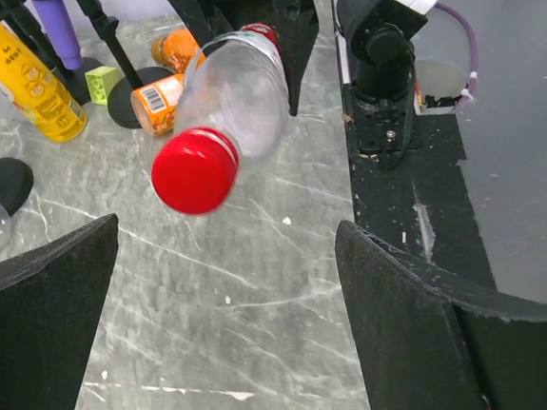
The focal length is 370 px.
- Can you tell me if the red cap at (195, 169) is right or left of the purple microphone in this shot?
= right
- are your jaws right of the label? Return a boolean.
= True
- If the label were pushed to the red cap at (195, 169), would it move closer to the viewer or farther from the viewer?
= closer
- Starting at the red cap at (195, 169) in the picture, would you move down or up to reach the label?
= up
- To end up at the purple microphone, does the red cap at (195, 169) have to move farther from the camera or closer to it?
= farther
